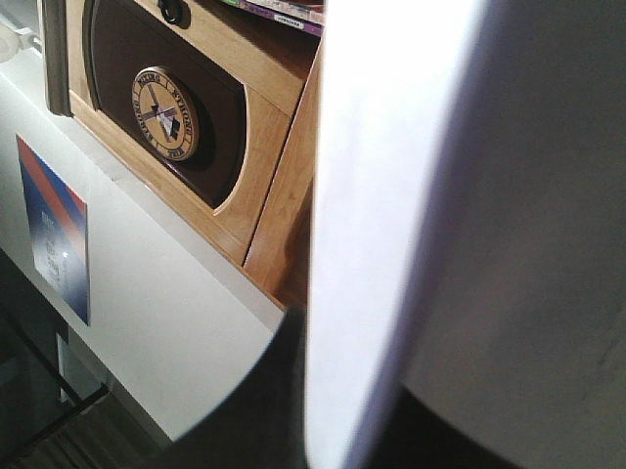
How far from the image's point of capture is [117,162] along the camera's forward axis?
1007 millimetres

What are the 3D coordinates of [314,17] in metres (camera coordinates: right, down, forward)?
(0.000, -0.236, 0.564)

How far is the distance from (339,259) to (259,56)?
1.964 ft

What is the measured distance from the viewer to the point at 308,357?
0.260 feet

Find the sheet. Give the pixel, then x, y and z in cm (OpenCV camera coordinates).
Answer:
[391, 195], at (0.9, -0.3, 5.6)

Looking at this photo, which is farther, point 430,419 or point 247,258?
point 247,258

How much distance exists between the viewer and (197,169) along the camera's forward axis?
82.1 centimetres

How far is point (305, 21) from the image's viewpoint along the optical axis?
0.570 metres

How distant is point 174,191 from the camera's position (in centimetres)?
89.7

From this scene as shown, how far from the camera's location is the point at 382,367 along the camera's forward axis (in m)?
0.065

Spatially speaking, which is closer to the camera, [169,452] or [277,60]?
[169,452]

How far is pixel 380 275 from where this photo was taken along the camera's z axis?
0.061 meters

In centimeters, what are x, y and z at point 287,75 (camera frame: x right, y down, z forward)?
(-3.4, -18.1, 60.7)

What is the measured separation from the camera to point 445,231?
0.129 m

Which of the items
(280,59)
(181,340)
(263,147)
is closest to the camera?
(280,59)

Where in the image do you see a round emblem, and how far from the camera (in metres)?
[167,112], 0.801 metres

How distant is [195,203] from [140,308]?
42.9cm

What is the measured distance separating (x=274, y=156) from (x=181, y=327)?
0.554 m
